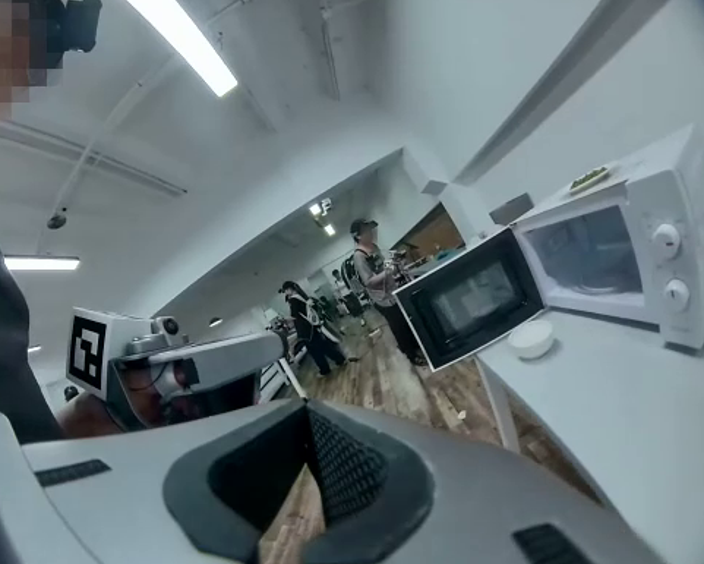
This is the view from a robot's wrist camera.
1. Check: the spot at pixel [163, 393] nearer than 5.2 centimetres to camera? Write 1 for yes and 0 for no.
0
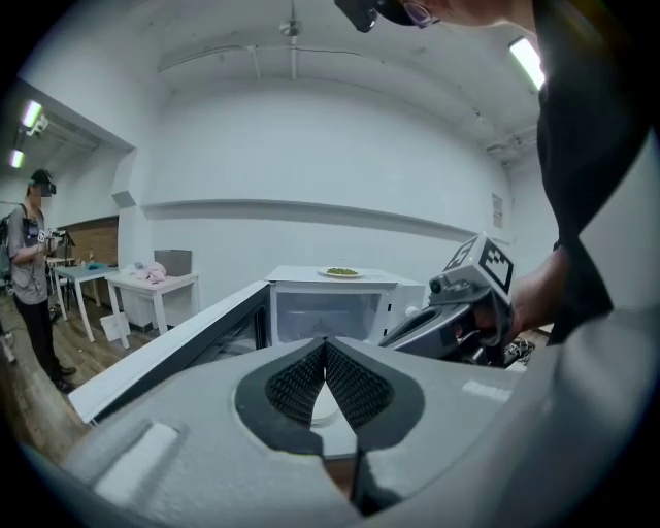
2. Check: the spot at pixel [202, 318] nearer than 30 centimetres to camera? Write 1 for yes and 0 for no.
1
